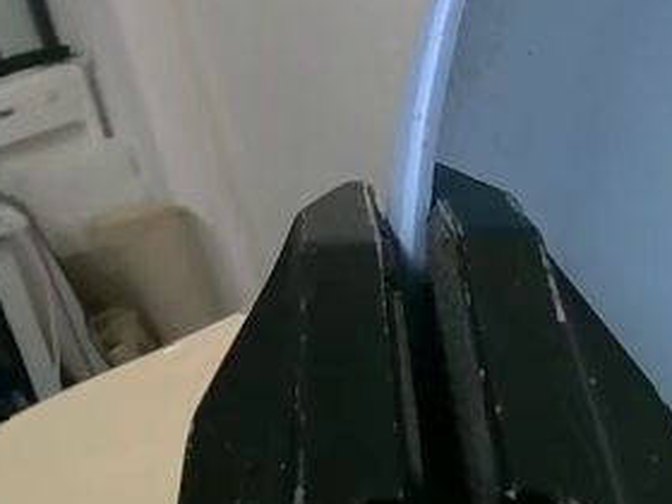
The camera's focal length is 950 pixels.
What's the 3D distance the spot at 279,286 to the spot at 546,289? Use metres. Answer in a sentence.
The spot at 279,286 and the spot at 546,289 sit about 0.020 metres from each other.
how far away is the spot at 313,315 from the camera in this shot
Use metres. Answer in a sentence.
The range from the camera to the spot at 313,315 is 0.071 metres.
From the camera, how far is the spot at 639,8? Use metres. Answer in a sentence.
The spot at 639,8 lies at roughly 0.127 metres from the camera.
